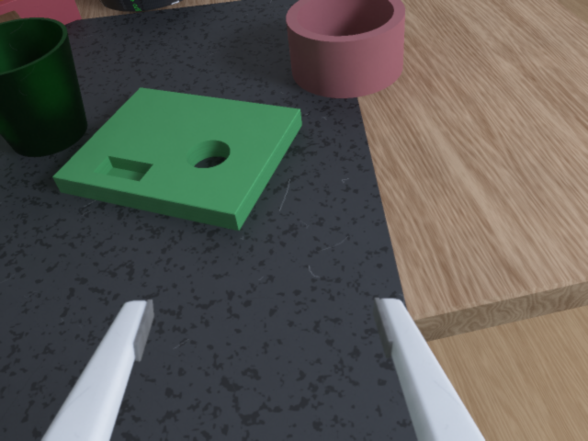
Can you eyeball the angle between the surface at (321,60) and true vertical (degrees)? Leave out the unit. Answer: 0
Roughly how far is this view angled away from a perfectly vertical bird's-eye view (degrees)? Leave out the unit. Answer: 45
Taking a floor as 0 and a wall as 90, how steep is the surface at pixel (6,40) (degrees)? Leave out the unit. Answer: 80
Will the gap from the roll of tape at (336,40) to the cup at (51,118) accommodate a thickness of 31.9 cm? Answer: No.
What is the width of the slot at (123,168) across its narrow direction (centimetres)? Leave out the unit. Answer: 1.8
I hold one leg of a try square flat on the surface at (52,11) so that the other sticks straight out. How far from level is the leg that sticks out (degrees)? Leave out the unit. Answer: 0
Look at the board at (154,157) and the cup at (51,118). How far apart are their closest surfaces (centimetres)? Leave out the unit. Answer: 2.2
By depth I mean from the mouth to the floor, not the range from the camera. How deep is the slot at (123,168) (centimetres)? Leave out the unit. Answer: 1.1
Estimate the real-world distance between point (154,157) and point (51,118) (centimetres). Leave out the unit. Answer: 8.6
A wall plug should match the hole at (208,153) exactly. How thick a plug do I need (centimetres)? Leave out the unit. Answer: 3.1
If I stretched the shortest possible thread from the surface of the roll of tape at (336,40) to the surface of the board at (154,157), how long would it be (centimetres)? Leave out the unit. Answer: 4.0
